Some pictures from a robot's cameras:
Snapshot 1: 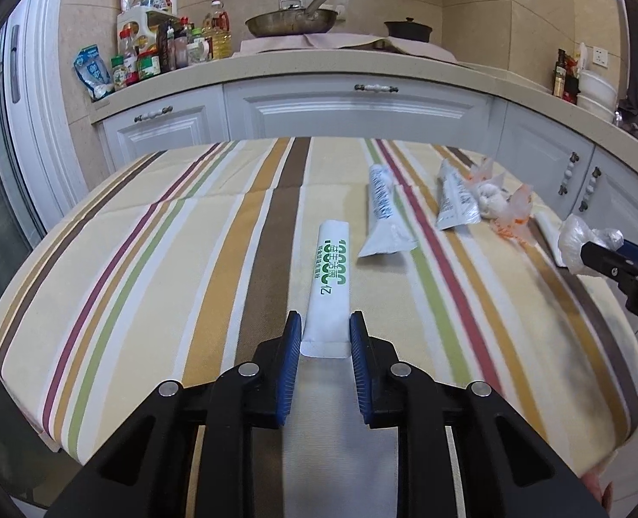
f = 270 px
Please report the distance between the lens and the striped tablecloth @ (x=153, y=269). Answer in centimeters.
20.0
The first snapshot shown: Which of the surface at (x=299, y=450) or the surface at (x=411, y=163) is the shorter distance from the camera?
surface at (x=299, y=450)
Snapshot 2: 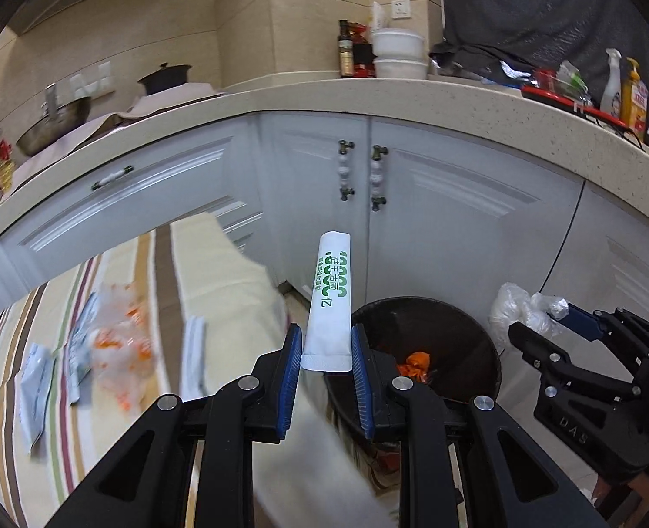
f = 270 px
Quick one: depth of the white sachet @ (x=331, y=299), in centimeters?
13.9
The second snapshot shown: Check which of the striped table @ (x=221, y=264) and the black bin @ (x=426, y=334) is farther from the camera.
black bin
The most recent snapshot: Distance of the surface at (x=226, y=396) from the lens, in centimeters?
6.9
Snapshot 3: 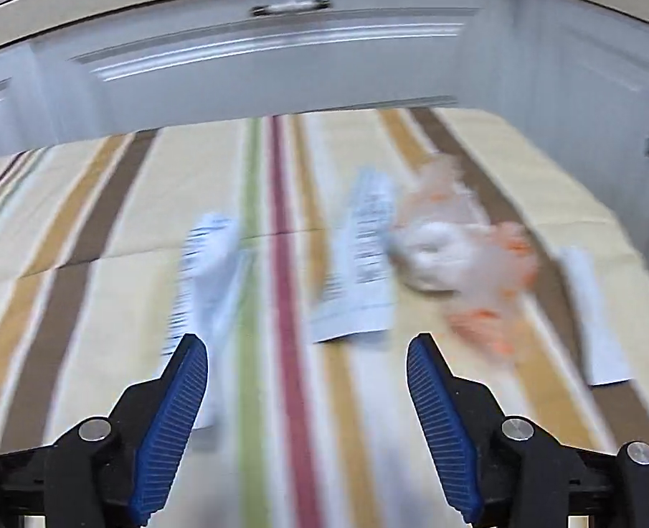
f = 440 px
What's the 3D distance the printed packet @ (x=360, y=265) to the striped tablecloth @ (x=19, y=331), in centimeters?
20.4
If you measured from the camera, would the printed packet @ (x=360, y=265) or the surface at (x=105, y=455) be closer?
surface at (x=105, y=455)
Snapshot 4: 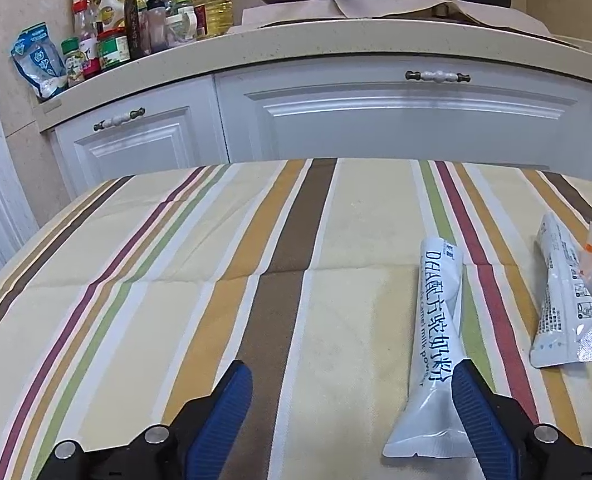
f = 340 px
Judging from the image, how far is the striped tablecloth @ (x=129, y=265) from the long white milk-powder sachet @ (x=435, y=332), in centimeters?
25.5
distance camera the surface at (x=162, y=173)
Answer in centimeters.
46.6
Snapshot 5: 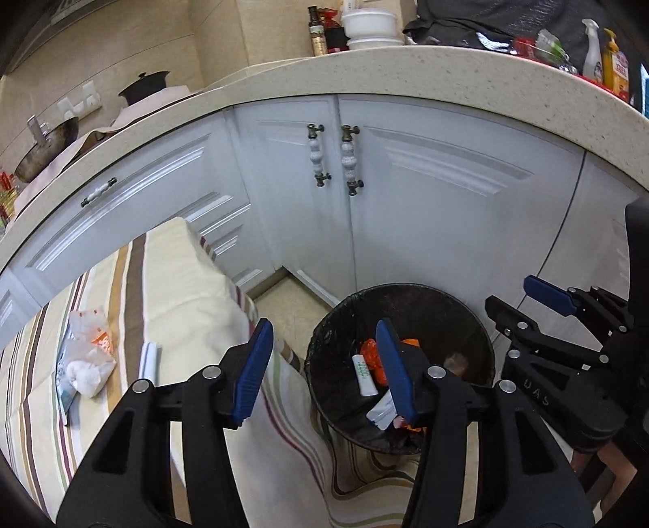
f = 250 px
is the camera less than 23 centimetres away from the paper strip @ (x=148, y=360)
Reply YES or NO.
YES
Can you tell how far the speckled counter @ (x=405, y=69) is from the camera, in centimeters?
19.3
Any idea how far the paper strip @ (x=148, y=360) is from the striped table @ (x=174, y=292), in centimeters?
8.2
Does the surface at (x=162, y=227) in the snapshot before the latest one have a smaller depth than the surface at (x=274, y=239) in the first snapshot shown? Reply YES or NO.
NO
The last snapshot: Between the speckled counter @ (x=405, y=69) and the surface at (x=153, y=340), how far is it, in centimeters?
35.8
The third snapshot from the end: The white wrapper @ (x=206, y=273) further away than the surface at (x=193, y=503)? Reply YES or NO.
YES
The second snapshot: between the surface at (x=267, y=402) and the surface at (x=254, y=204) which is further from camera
surface at (x=254, y=204)
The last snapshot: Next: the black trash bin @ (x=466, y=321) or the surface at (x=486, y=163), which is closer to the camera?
surface at (x=486, y=163)
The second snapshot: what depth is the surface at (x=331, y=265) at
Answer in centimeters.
15.5
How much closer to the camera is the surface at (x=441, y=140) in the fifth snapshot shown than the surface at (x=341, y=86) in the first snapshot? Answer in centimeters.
31.9
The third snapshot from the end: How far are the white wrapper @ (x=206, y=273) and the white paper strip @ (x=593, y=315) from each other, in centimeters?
20.1
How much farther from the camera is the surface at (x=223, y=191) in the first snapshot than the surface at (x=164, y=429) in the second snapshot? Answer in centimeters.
24.6
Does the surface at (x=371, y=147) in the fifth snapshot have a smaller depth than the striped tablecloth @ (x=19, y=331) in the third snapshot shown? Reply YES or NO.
NO
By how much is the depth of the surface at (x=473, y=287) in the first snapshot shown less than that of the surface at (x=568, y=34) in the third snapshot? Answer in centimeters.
37.6
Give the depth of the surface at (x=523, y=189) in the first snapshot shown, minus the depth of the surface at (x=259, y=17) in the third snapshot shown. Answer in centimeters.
-34.1
